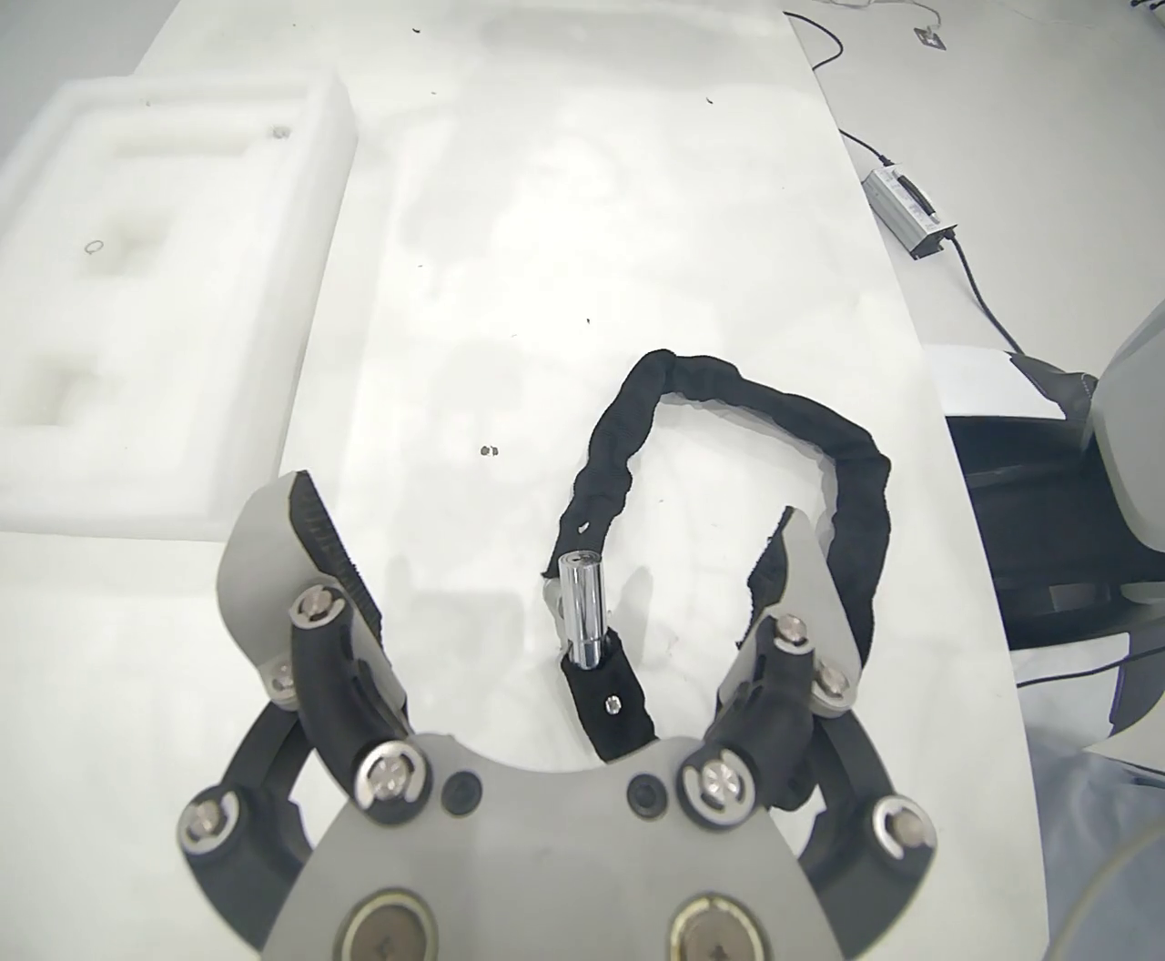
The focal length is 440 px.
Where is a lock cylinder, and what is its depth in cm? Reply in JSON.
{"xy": [583, 609], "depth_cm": 18.2}
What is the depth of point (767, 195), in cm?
31.9
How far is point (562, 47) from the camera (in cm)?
35.3
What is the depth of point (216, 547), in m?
0.210
